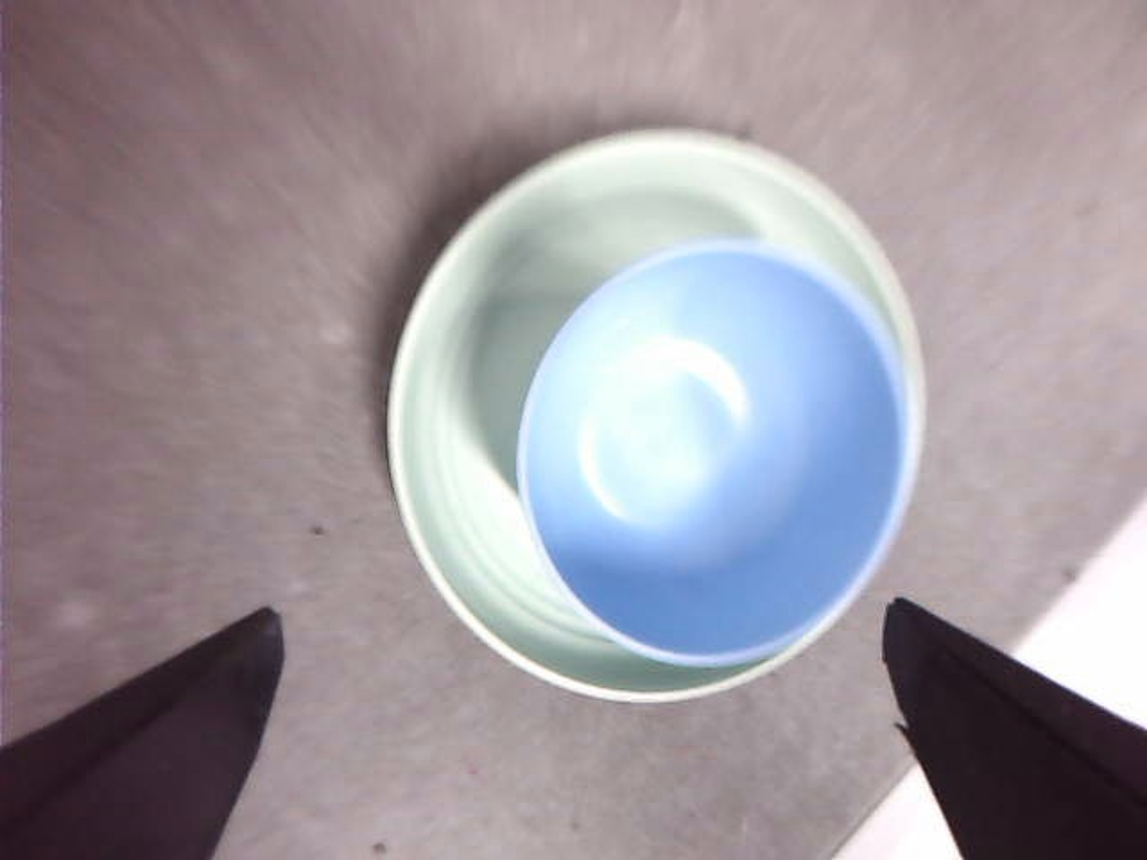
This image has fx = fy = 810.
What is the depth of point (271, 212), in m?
0.276
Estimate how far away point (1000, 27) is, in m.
0.338
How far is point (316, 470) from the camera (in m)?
0.287
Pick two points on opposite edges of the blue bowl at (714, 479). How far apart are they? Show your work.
Real size ≈ 13.6 cm
Opposite edges: (698, 246), (727, 662)
Size in the image = √((727 − 698)² + (662 − 246)²) = 417 px
